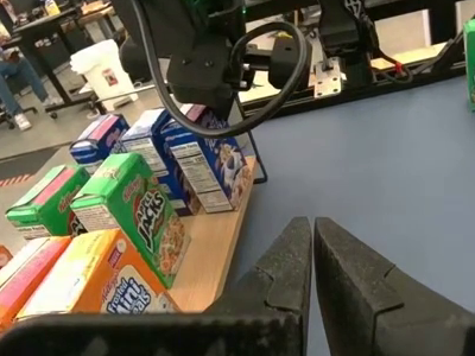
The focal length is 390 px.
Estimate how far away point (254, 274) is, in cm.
7.1
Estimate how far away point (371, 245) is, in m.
0.41
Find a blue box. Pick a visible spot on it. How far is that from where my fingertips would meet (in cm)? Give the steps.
Where the fingertips would meet: at (312, 233), depth ≈ 11.0 cm
Blue box: at (97, 142), depth ≈ 43.9 cm
Forward = object depth − fingertip depth = 43.9 − 11.0 = 32.9 cm
Right of the fingertips ≈ -21.4 cm
Down from the fingertips ≈ -4.6 cm
Straight-line distance = √(forward² + right² + down²) = √(32.9² + (-21.4)² + (-4.6)²) = 39.5 cm
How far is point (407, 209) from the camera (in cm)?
43.7
